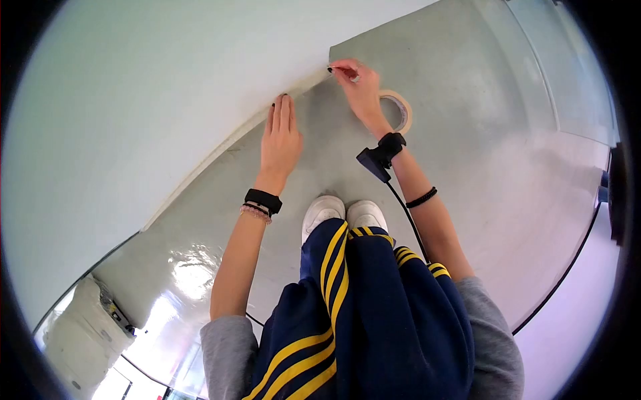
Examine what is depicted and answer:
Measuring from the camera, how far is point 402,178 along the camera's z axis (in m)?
0.309

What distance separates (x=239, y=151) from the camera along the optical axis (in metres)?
0.444

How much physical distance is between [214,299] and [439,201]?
356 mm

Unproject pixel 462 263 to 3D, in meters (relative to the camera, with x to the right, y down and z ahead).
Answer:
(0.205, 0.096, 0.214)

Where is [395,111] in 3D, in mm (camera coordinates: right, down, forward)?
(184, -185, 405)

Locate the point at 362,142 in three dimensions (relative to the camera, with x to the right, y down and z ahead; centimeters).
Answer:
(10.7, -11.1, 42.5)

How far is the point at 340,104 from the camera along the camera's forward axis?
1.319ft

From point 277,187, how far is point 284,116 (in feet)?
0.409

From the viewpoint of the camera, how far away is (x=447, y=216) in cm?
25.5

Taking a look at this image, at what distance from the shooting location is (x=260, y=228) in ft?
1.012

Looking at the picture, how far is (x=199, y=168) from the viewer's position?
40.9 centimetres

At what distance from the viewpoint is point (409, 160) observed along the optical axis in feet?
0.973

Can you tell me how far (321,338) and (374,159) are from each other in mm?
283

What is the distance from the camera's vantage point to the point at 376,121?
0.309 metres

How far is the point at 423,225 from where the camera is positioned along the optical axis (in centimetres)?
28.7
